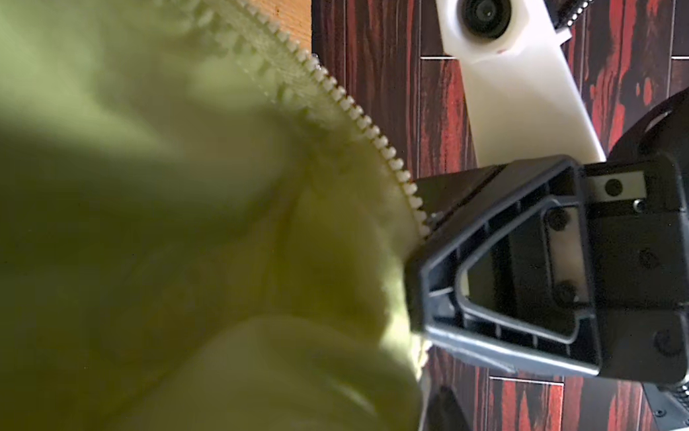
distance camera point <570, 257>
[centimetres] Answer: 13.5
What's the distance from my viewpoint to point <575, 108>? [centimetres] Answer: 15.0
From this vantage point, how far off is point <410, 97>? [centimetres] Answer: 62.5
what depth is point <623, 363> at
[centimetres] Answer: 13.6
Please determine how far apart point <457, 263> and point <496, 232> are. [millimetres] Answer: 16
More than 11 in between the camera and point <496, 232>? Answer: nope
